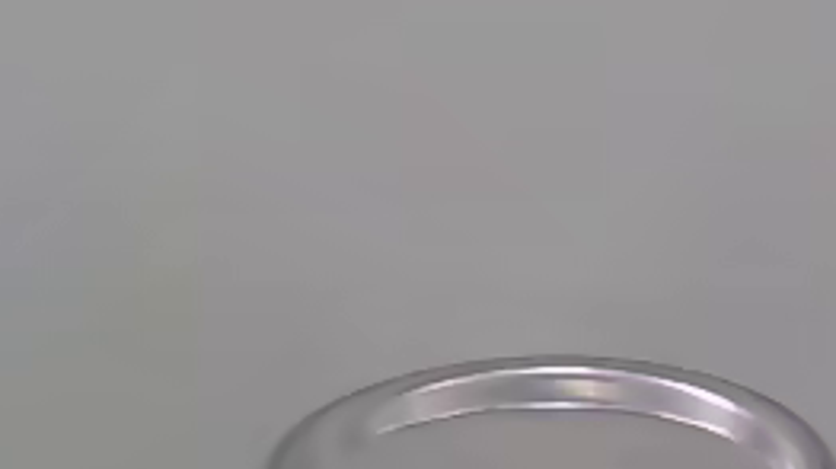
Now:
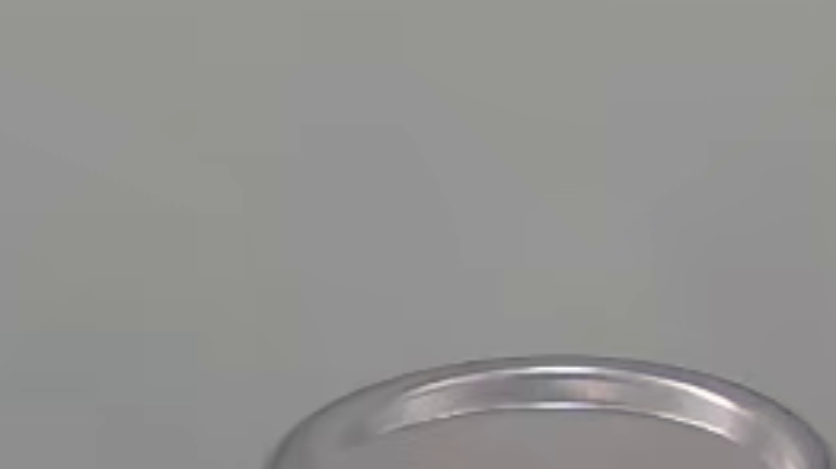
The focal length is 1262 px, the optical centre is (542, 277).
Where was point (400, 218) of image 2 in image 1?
[702, 224]
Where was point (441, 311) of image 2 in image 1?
[729, 287]
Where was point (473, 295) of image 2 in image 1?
[753, 276]
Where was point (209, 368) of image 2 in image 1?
[556, 329]
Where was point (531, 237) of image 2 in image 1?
[796, 237]
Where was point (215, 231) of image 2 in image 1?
[565, 234]
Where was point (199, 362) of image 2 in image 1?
[549, 324]
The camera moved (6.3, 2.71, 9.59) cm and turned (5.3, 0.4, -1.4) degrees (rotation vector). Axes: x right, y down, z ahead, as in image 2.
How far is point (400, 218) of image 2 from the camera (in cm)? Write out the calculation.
Match in image 1: (702, 224)
Lens distortion: small
With the camera's turn undone = (702, 224) rotated by (-5.3, -0.4, 1.4) degrees = (693, 345)
Disparity in x = 693 - 400 = 293 px
Pixels from centre = 693 - 542 = 151 px
Depth = (focal length * move right - pixels from centre * move ahead) / disparity = (1262 * 6.3 - 151 * 9.59) / 293 = (7950.6 - 1448.09) / 293 = 6502.51 / 293 = 22.2 cm
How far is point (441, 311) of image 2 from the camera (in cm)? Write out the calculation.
Match in image 1: (729, 287)
Lens distortion: small
With the camera's turn undone = (729, 287) rotated by (-5.3, -0.4, 1.4) degrees = (719, 409)
Disparity in x = 719 - 441 = 278 px
Pixels from centre = 719 - 542 = 177 px
Depth = (focal length * move right - pixels from centre * move ahead) / disparity = (1262 * 6.3 - 177 * 9.59) / 278 = (7950.6 - 1697.43) / 278 = 6253.17 / 278 = 22.5 cm
